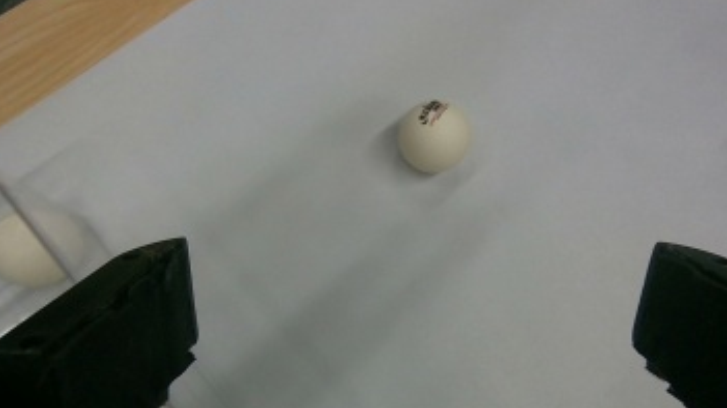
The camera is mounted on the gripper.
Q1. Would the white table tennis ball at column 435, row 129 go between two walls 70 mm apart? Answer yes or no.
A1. yes

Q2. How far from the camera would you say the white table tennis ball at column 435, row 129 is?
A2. approximately 235 mm

